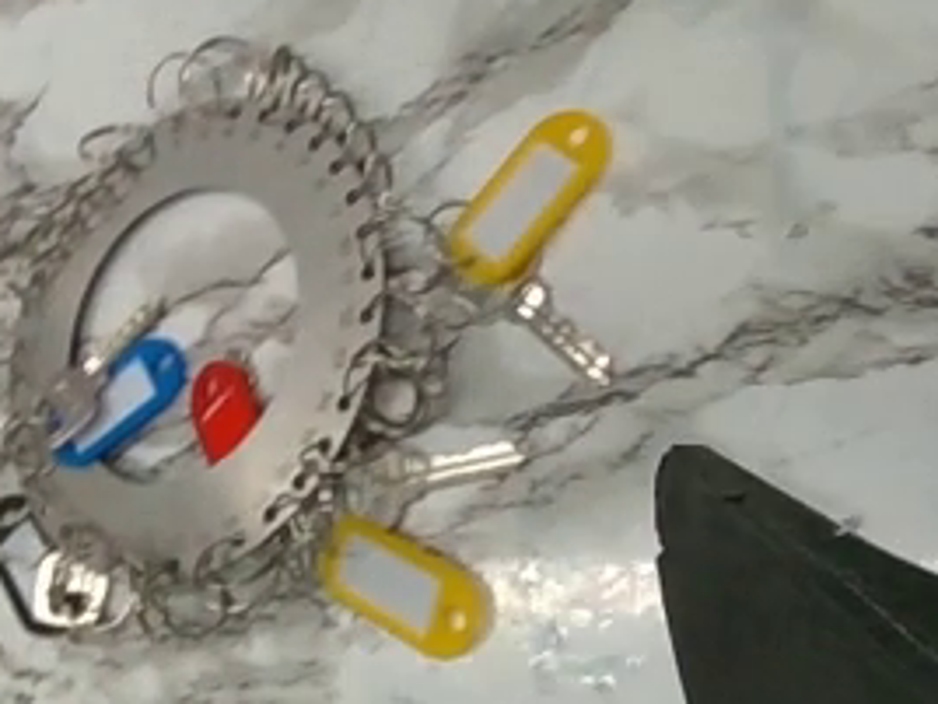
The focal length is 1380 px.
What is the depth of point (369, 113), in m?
0.372
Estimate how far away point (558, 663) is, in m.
0.301
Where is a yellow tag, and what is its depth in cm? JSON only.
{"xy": [558, 166], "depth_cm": 33.1}
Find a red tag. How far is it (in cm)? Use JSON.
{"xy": [222, 397], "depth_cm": 37.4}
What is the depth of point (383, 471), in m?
0.339
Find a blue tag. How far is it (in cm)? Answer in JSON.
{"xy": [145, 380], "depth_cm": 39.3}
